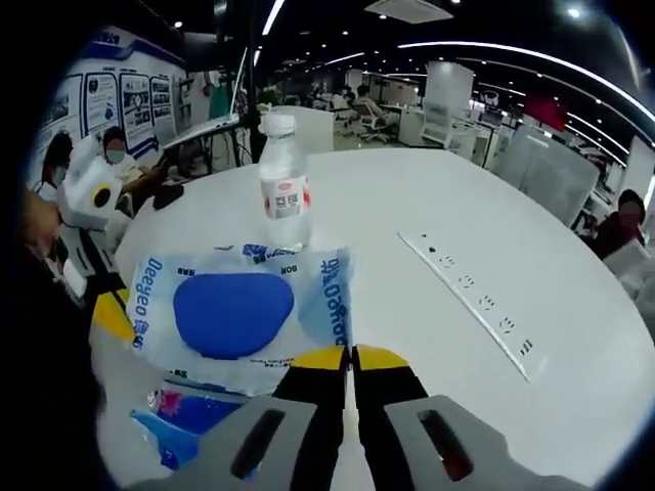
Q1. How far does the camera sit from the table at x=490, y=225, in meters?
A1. 0.39 m.

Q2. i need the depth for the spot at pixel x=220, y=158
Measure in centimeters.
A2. Its depth is about 152 cm.

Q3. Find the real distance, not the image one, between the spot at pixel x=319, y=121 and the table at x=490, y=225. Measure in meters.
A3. Estimated: 1.92 m.

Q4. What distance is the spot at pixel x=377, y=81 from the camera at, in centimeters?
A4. That's 409 cm.

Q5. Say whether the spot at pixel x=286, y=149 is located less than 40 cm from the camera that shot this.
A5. Yep.

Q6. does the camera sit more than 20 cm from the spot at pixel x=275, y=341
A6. Nope.

